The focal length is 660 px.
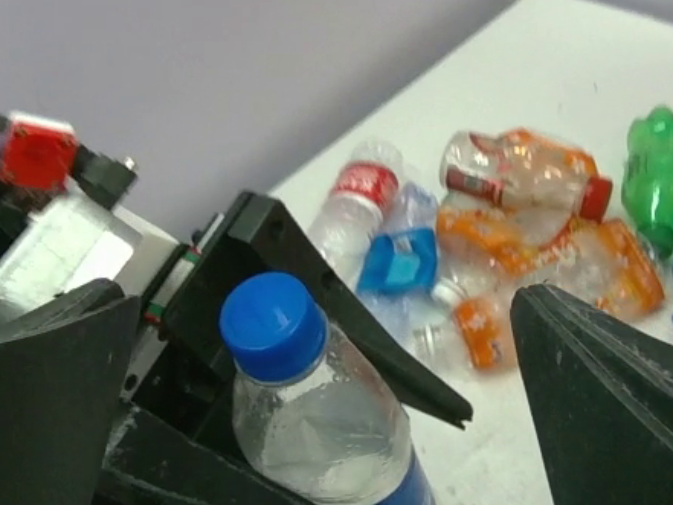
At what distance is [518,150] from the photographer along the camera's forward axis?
0.604 metres

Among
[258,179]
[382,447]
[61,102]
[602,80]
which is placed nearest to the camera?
[382,447]

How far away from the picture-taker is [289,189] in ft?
2.610

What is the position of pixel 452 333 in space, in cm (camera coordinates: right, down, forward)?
(10.0, 6.9, 57.6)

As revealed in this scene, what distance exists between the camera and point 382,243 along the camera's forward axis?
66.3 centimetres

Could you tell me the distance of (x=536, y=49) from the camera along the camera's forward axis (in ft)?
2.705

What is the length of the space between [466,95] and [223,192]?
12.73 inches

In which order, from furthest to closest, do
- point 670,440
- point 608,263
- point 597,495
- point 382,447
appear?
point 608,263 > point 382,447 > point 597,495 > point 670,440

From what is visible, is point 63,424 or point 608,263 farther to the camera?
point 608,263

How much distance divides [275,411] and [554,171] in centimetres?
44.4

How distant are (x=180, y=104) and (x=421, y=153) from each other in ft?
0.914

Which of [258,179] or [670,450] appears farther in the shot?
[258,179]

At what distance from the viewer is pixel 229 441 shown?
0.268m

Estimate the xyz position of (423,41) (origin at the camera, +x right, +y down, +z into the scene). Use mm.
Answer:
(119, -289, 894)

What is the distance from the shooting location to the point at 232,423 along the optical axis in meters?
0.267

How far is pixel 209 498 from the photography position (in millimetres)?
222

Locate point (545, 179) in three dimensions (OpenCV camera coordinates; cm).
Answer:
(18.6, -6.6, 58.6)

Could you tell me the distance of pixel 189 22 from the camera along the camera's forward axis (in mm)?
679

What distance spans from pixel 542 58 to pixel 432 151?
196mm

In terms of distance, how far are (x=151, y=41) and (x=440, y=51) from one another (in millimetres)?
430

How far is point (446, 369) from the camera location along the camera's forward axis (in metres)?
0.584

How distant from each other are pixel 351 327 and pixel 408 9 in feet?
2.271

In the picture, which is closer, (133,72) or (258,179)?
(133,72)
